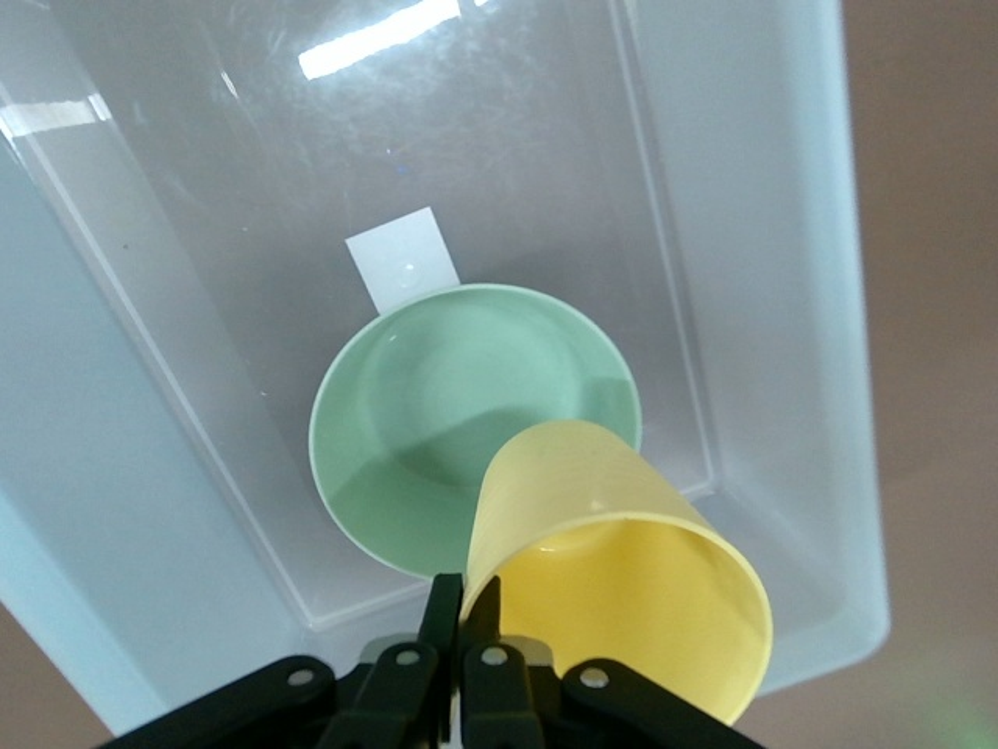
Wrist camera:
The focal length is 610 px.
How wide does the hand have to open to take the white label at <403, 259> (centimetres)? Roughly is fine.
3 centimetres.
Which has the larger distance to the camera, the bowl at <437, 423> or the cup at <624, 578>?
The bowl.
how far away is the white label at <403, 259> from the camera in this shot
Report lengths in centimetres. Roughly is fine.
24 centimetres.
